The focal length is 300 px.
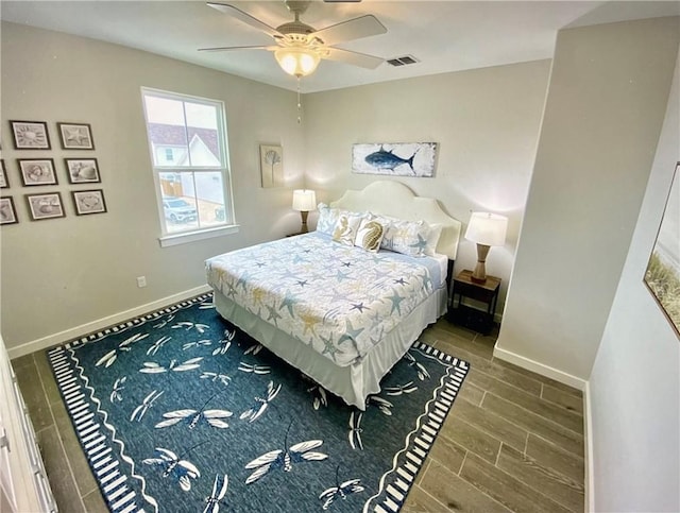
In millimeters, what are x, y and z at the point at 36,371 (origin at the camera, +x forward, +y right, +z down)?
(2307, -2358, 892)

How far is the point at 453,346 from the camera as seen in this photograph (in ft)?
9.00

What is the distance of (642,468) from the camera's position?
1084mm

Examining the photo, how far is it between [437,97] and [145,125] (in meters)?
2.95

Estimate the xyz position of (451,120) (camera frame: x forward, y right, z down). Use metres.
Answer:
(3.11, 1.16, -1.43)

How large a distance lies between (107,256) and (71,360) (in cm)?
94

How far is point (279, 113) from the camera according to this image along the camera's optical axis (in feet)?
13.2

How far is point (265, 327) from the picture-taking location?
248 cm

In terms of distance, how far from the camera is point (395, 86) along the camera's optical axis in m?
3.40

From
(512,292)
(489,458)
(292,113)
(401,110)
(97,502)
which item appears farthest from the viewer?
(292,113)

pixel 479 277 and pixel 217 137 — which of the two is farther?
pixel 217 137

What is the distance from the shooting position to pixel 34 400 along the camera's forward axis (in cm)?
204

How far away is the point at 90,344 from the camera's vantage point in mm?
2625

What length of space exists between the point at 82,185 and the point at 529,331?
3.99 metres

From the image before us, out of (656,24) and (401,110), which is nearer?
(656,24)

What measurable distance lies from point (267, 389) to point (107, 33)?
3013mm

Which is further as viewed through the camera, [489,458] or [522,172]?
[522,172]

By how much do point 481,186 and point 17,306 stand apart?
4261 mm

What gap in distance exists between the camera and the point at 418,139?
3377mm

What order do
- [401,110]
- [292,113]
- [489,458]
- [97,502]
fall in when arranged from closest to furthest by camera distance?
[97,502] → [489,458] → [401,110] → [292,113]

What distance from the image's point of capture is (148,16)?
2.01m

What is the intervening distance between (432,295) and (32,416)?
3.13 metres

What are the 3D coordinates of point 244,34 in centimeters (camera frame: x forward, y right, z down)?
(221, -71, -166)
